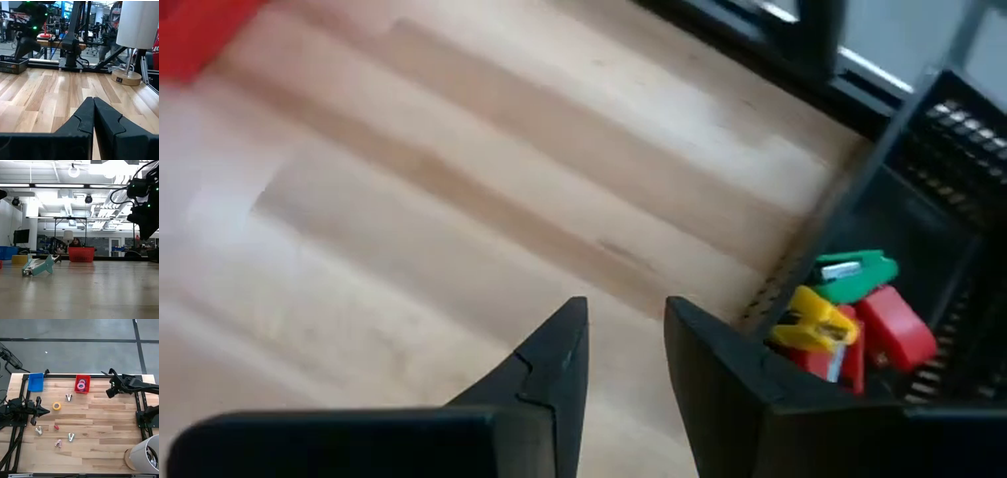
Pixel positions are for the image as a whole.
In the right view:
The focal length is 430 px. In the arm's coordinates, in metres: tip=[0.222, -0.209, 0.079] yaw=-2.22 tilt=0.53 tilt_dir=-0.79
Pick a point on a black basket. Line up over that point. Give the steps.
Black basket: at (941, 253)
Where the gripper would land: (595, 313)
Error right in the picture ≈ 0.185 m
Error up in the picture ≈ 0.031 m
Picture right, in the arm's axes = (cos(yaw), sin(yaw)) = (cos(-2.22), sin(-2.22)) = (-0.605, -0.797)
Picture up, in the arm's axes = (-sin(yaw), cos(yaw)) = (0.797, -0.605)
Move = error right × picture right + error up × picture up = 0.185 × (-0.605, -0.797) + 0.031 × (0.797, -0.605) = (-0.087, -0.166) m
Target = tip + move = (0.222, -0.209) + (-0.087, -0.166) = (0.135, -0.375) m
Distance to move = √((-0.087)² + (-0.166)²) = 0.187 m
Lined up to begin with (within 0.02 m)? 0.187 ≥ 0.02, so no
